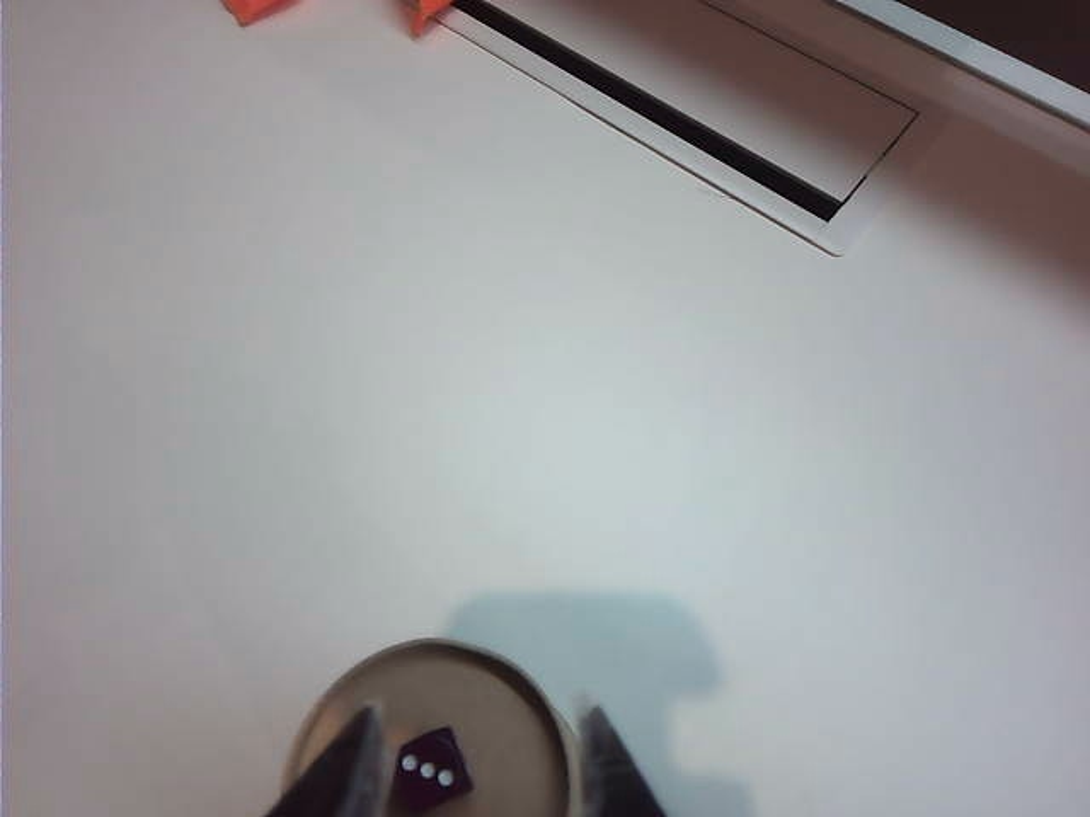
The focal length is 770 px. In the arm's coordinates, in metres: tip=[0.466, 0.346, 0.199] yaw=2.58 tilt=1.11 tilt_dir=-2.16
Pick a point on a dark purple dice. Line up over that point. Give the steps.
Dark purple dice: at (430, 770)
Spot straight below the gripper: (490, 772)
Error right in the picture: about -0.010 m
Error up in the picture: about -0.001 m
Picture right, in the arm's axes = (cos(yaw), sin(yaw)) = (cos(2.58), sin(2.58)) = (-0.846, 0.533)
Picture up, in the arm's axes = (-sin(yaw), cos(yaw)) = (-0.533, -0.846)
Move = error right * picture right + error up * picture up = -0.010 * (-0.846, 0.533) + (-0.001) * (-0.533, -0.846) = (0.009, -0.004) m
Goal = tip + move = (0.466, 0.346) + (0.009, -0.004) = (0.475, 0.342) m
Distance to move = sqrt(0.009^2 + (-0.004)^2) = 0.010 m
Lined up before the move (within 0.02 m)? 0.010 < 0.02, so yes
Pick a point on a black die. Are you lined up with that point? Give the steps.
Black die: at (433, 731)
Spot straight below the gripper: (490, 772)
Error right in the picture: about -0.010 m
Error up in the picture: about 0.005 m
Picture right, in the arm's axes = (cos(yaw), sin(yaw)) = (cos(2.58), sin(2.58)) = (-0.846, 0.533)
Picture up, in the arm's axes = (-sin(yaw), cos(yaw)) = (-0.533, -0.846)
Move = error right * picture right + error up * picture up = -0.010 * (-0.846, 0.533) + 0.005 * (-0.533, -0.846) = (0.006, -0.010) m
Goal = tip + move = (0.466, 0.346) + (0.006, -0.010) = (0.472, 0.336) m
Distance to move = sqrt(0.006^2 + (-0.010)^2) = 0.012 m
Lined up (within 0.02 m)? 0.012 < 0.02, so yes
